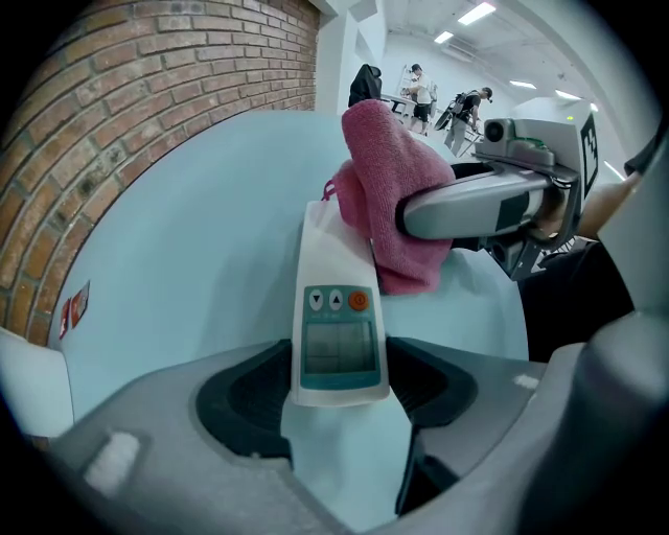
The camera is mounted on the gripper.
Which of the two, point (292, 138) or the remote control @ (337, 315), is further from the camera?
point (292, 138)
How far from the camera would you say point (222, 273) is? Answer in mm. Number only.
118
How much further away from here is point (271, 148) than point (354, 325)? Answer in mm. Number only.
143
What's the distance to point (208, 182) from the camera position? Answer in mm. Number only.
179
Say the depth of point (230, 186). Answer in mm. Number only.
175
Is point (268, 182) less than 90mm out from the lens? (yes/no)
No.
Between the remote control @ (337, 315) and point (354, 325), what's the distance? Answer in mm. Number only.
13
